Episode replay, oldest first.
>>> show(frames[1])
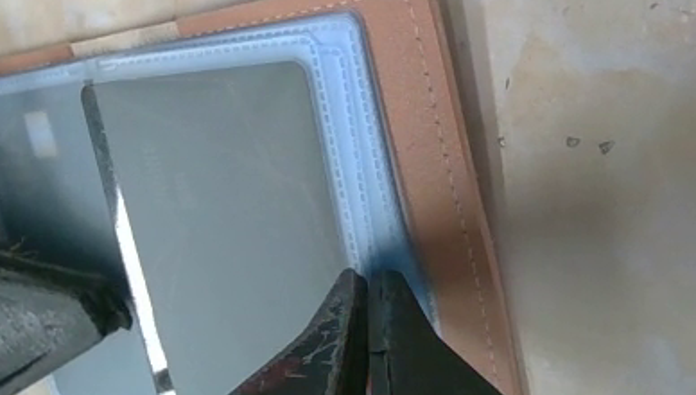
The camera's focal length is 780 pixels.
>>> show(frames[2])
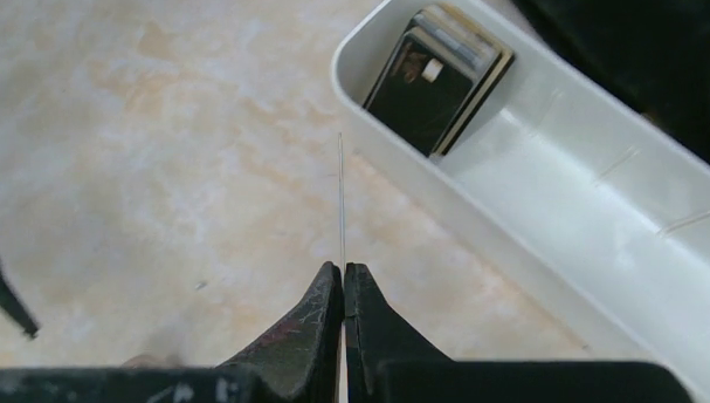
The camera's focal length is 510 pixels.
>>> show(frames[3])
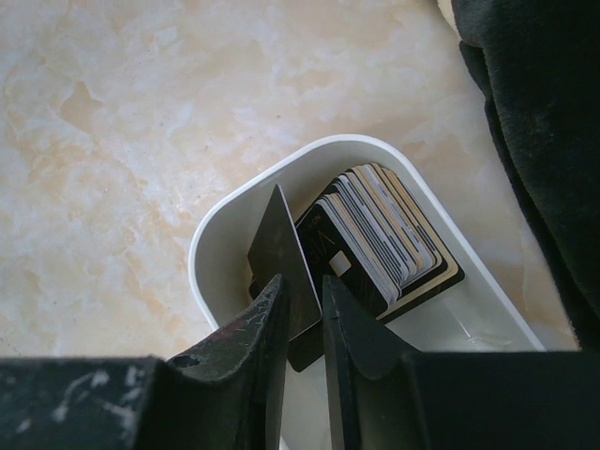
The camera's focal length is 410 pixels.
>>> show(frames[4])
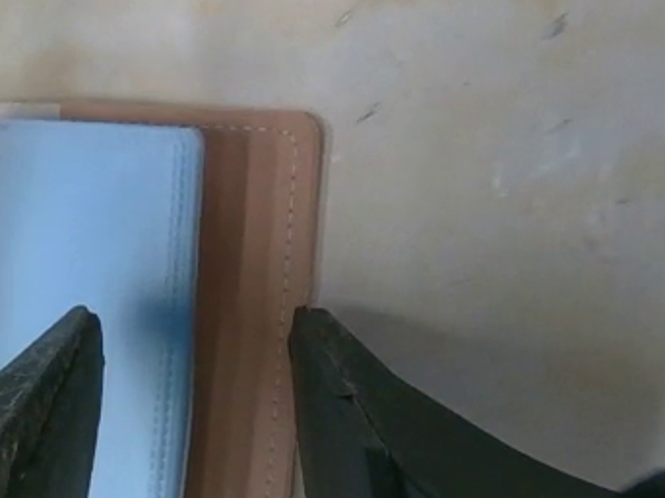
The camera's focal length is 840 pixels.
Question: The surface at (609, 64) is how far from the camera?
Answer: about 132 mm

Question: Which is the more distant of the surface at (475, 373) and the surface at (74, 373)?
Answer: the surface at (475, 373)

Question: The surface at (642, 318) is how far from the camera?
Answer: about 132 mm

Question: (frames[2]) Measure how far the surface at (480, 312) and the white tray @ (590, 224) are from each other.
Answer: about 94 mm

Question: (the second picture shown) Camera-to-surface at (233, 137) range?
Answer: about 377 mm

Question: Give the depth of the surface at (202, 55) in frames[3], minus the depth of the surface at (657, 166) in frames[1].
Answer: 167 mm

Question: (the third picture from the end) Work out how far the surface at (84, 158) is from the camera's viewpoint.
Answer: about 381 mm

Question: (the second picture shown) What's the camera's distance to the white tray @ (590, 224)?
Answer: about 335 mm

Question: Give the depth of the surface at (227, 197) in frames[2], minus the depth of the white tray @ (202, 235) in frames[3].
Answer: 193 mm

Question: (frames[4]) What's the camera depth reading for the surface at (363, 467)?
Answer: about 85 mm

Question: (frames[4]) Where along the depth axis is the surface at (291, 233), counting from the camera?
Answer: about 154 mm

